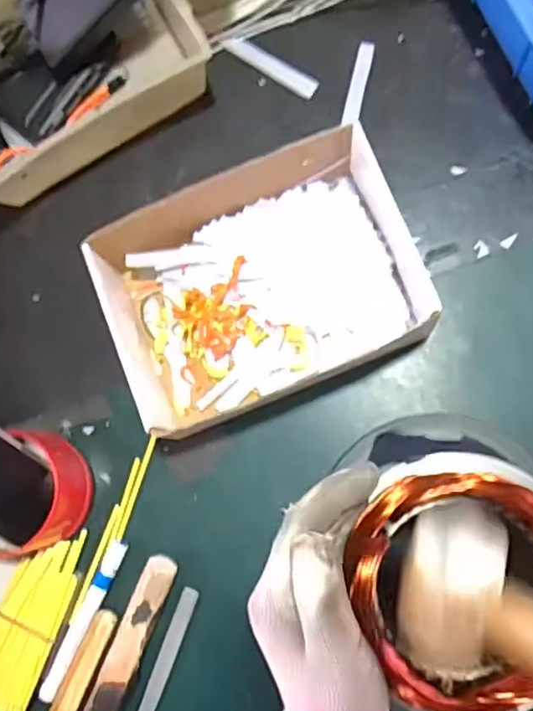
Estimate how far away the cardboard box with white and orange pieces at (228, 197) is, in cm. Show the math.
Endpoints: (112, 340), (405, 219)
Physical size ≈ 26.5 cm
Size in pixels = sqrt((405 - 112)^2 + (340 - 219)^2) = 317 px
Focal length ≈ 640 px
Depth = focal length * physical size / size in pixels = 640 * 26.5 / 317 = 53.5 cm
